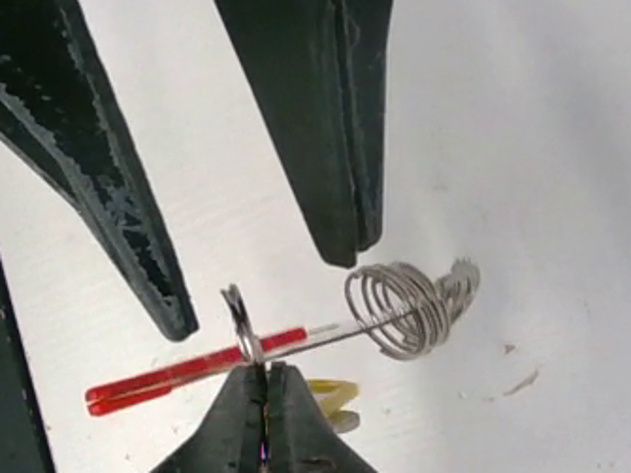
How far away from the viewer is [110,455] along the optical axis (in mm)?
397

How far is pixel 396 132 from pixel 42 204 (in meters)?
0.19

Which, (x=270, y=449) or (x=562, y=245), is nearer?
(x=270, y=449)

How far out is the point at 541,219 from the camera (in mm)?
363

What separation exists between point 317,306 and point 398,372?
0.159ft

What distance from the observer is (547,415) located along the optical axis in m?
0.35

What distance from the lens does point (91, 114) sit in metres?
0.10

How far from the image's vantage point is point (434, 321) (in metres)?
0.37

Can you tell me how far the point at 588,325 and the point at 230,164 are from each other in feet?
0.60

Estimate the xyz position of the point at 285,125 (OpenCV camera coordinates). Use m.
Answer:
(-0.005, -0.019, 0.142)

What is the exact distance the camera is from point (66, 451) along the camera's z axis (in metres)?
0.40

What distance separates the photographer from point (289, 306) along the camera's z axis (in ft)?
1.27

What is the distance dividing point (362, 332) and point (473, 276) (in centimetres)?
5.6

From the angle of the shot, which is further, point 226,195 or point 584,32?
point 226,195

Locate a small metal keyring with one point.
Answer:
(242, 325)

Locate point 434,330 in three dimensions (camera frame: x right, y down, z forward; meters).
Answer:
(0.053, 0.043, 0.367)

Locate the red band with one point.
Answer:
(172, 377)

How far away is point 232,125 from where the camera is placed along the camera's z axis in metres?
0.41

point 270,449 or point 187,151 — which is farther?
point 187,151
